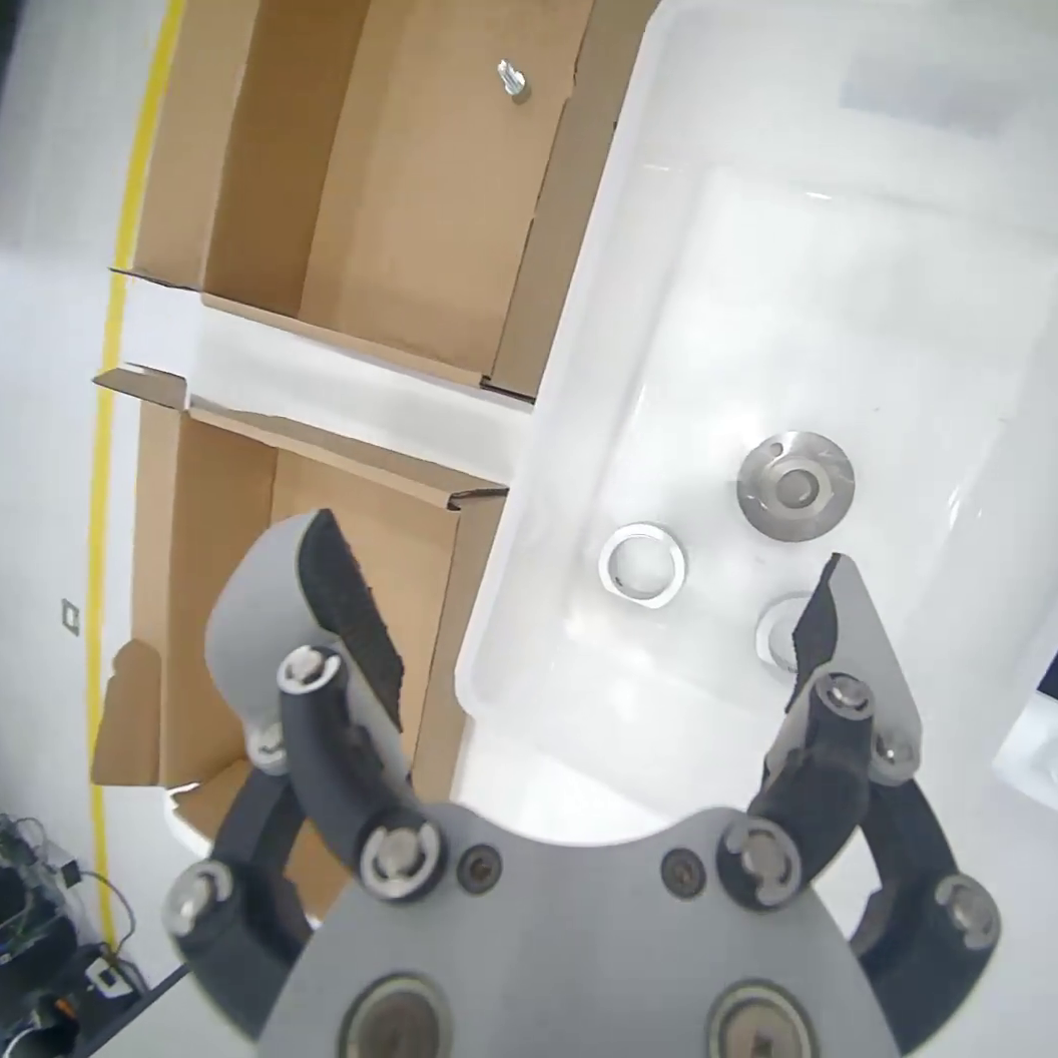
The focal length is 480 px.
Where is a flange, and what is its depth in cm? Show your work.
Pixel: (795, 486)
Edges: (743, 513), (849, 460)
Size in the image = √((849 − 743)² + (513 − 460)²) = 119 px
Physical size ≈ 5.6 cm
Depth = focal length × physical size / size in the image = 480 × 5.6 / 119 = 22.6 cm
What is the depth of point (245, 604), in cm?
8.6
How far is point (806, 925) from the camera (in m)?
0.054
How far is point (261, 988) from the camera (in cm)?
5.6
